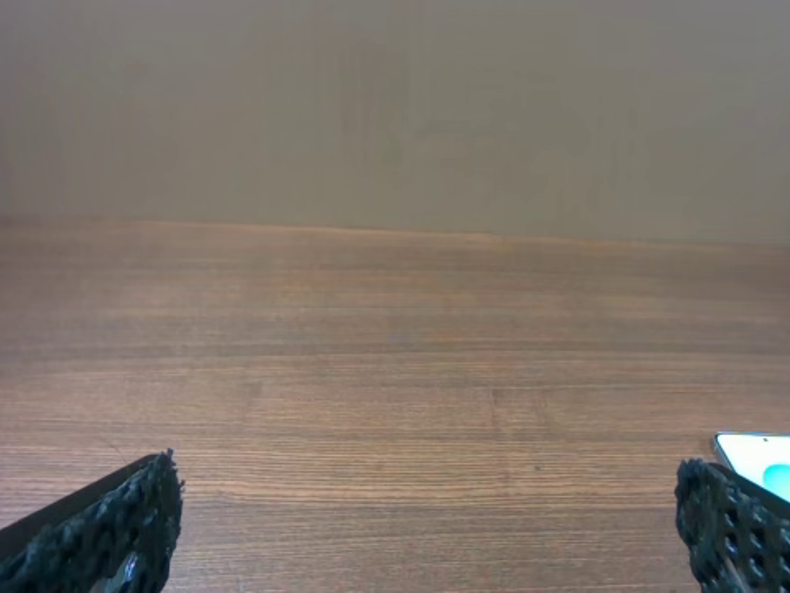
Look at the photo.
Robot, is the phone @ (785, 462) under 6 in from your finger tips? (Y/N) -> N
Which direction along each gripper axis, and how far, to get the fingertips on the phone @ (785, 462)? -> right by 8.6 in, down by 6.6 in, forward by 7.3 in
